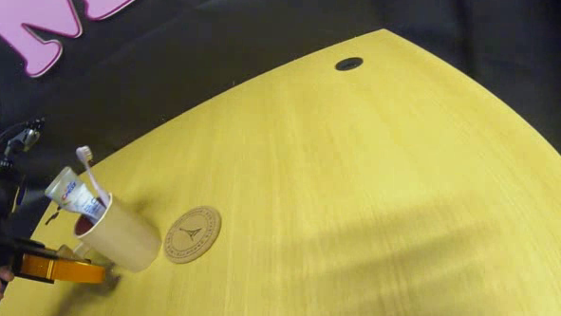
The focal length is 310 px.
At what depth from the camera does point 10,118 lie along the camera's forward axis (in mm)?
573

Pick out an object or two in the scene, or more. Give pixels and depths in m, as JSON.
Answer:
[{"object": "coaster", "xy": [192, 233], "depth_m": 0.353}]

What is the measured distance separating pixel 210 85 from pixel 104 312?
0.574m

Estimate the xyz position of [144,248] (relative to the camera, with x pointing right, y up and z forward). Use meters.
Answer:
(-0.173, -0.130, 0.346)

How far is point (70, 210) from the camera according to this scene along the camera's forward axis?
31.3 centimetres

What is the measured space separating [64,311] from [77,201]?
0.240m

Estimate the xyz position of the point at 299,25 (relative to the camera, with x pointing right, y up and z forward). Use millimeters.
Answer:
(55, 325, 600)

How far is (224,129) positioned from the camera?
0.548 m

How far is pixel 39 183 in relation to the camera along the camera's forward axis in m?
0.771

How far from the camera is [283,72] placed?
0.633 meters

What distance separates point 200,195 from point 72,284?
0.990ft

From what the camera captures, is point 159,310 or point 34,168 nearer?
point 159,310

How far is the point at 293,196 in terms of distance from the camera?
33.1cm

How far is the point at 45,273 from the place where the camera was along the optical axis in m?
0.247

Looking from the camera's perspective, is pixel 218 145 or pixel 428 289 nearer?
pixel 428 289

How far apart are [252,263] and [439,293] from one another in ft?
0.594

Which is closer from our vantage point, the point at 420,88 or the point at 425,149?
the point at 425,149

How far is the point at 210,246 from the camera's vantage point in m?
0.325
